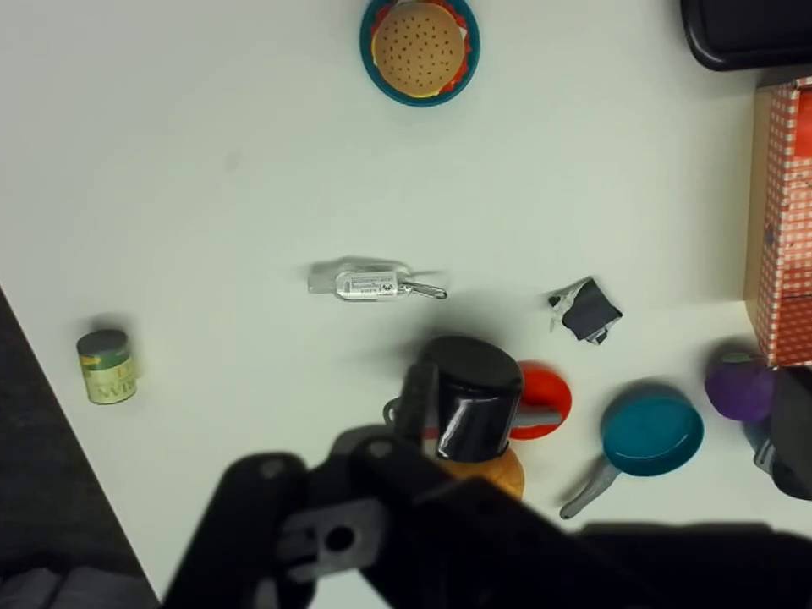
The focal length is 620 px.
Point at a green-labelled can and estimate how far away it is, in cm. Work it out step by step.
Position in the image: (109, 370)
Edge pixels: (98, 330), (117, 402)
Apparent size = sqrt((117 - 98)^2 + (402 - 330)^2) = 74 px
True size: about 7.3 cm
Depth = focal length * true size / apparent size = 620 * 7.3 / 74 = 61.2 cm
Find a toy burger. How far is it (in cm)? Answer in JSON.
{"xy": [417, 32], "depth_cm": 44.8}
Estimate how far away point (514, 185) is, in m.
0.583
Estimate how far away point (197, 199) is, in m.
0.568
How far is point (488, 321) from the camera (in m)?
0.655
